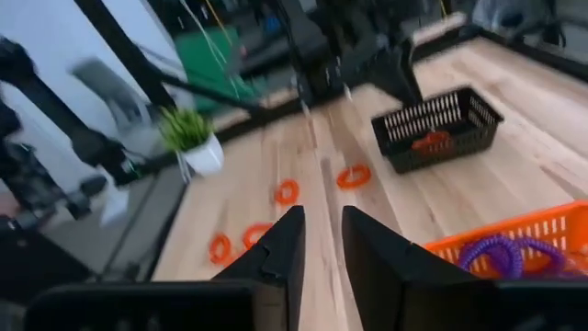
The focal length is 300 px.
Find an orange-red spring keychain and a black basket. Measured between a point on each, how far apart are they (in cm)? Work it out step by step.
Orange-red spring keychain: pixel (358, 171), depth ≈ 49.2 cm
Black basket: pixel (456, 115), depth ≈ 47.3 cm
Offset in the image plane ≈ 17.7 cm
Depth offset = 49.2 - 47.3 = 1.9 cm
Total distance = √(offset in the image plane² + depth offset²) = √(17.7² + 1.9²) = 17.8 cm
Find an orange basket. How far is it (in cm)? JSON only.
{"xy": [556, 225], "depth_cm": 26.3}
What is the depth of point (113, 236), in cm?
255.0
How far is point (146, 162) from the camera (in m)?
0.871
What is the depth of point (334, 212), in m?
0.443
